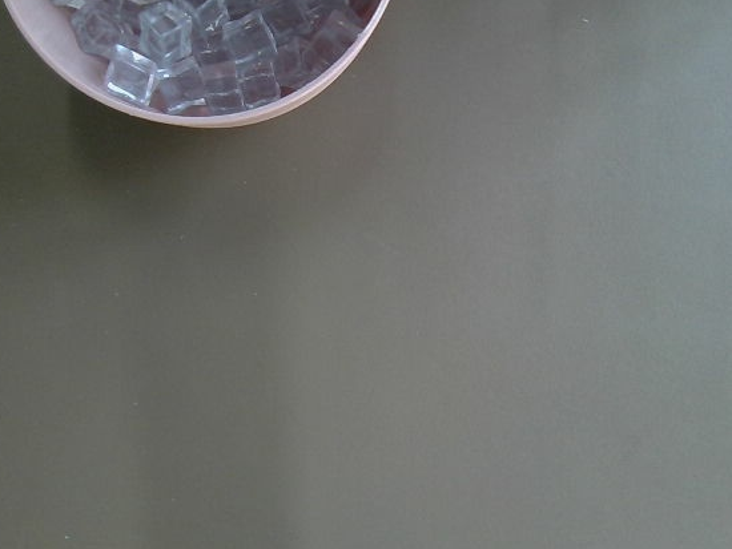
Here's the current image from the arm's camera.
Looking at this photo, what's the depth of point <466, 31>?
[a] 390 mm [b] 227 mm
[a] 390 mm
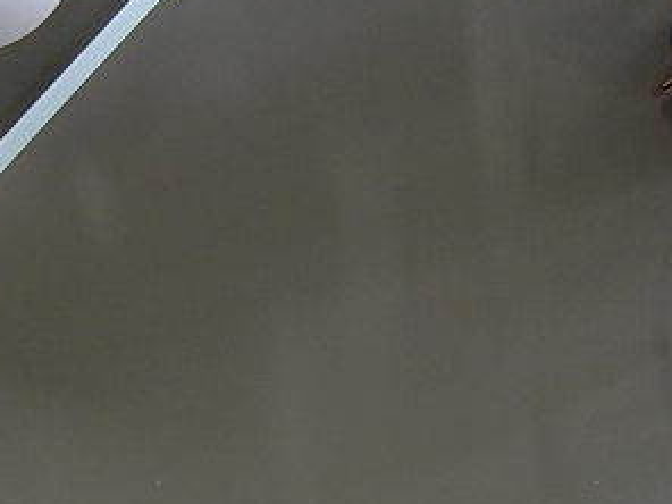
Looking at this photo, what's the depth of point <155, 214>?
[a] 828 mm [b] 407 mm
[b] 407 mm
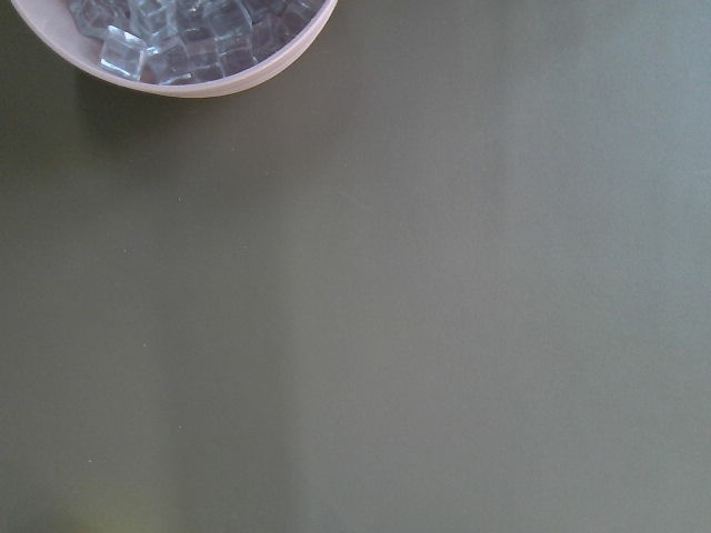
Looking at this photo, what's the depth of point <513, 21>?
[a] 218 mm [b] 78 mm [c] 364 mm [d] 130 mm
[c] 364 mm
